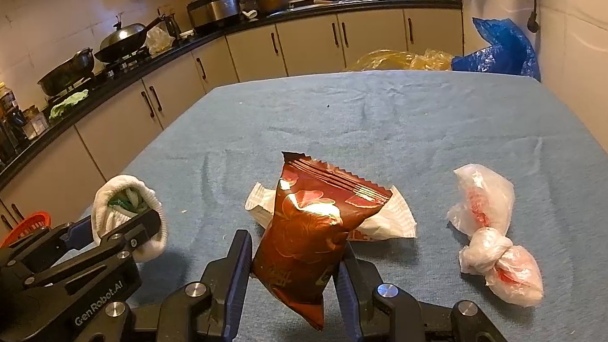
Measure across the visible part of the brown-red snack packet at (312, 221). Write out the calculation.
Real size ~ 5.9 cm
Endpoints: (274, 295), (340, 168)
Apparent size = sqrt((340 - 274)**2 + (295 - 168)**2) = 143 px
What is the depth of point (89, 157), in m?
0.811
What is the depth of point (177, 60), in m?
1.227
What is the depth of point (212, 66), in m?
1.488
